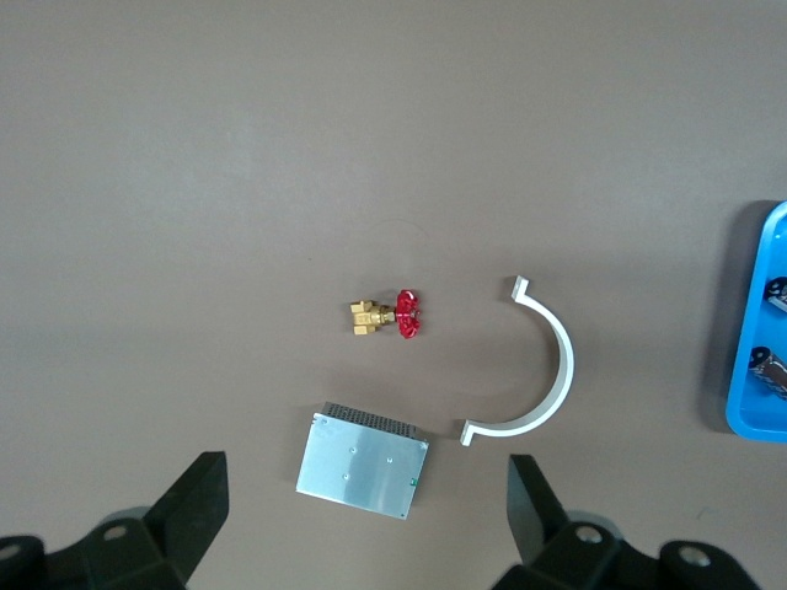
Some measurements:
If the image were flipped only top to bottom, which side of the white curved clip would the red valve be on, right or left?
left
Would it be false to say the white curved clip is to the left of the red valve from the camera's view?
yes
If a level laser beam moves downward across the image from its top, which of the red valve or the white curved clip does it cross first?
the red valve
